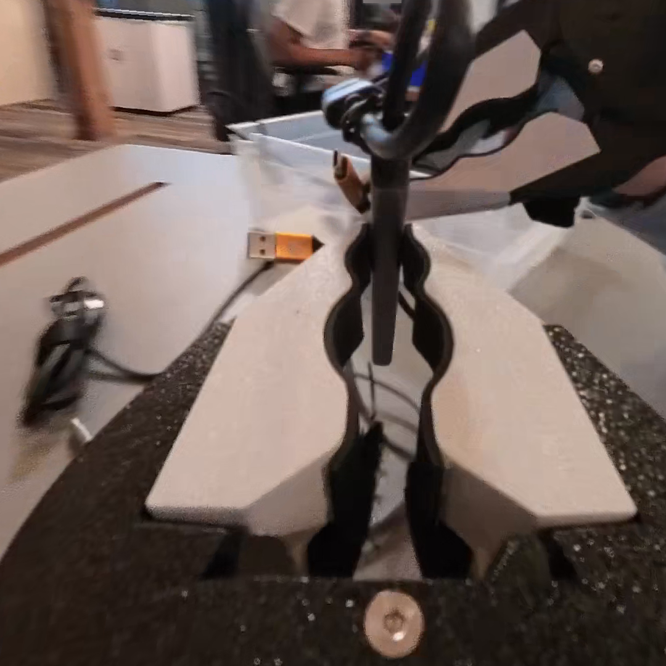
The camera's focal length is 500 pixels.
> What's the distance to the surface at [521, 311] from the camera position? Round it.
~10 cm
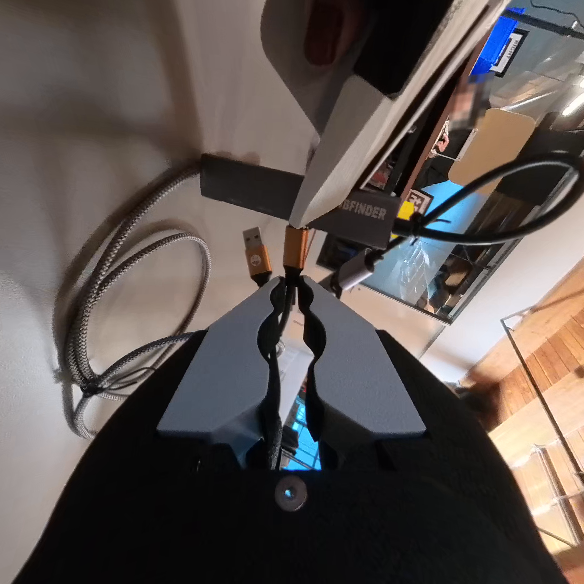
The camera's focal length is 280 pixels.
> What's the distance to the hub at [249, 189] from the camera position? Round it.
~14 cm
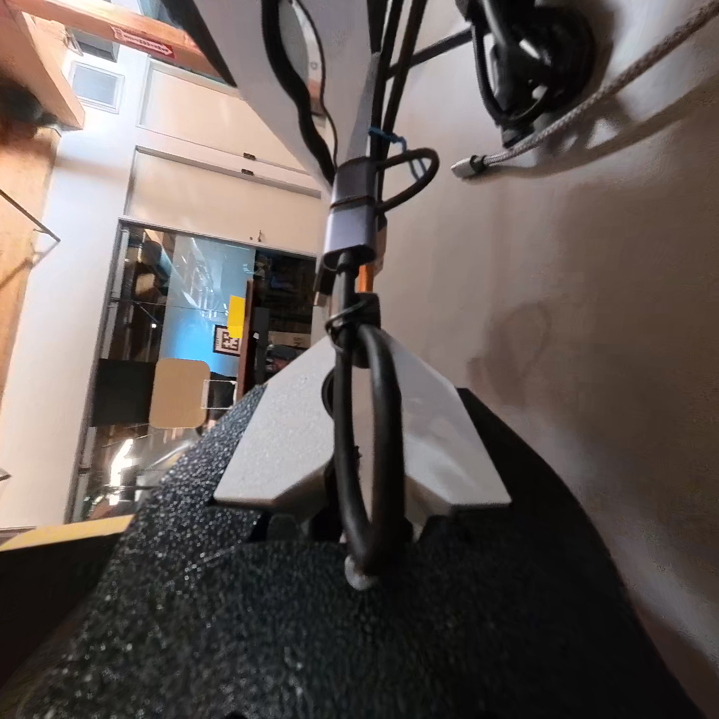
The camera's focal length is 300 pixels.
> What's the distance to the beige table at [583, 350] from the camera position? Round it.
~10 cm
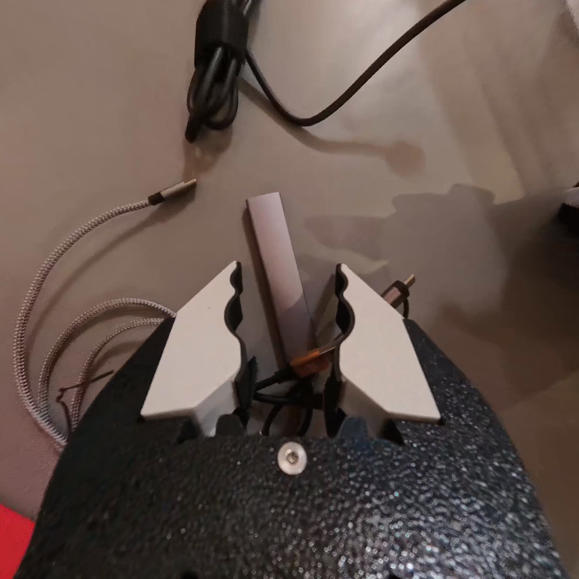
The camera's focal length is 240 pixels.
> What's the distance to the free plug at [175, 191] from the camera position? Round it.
~15 cm
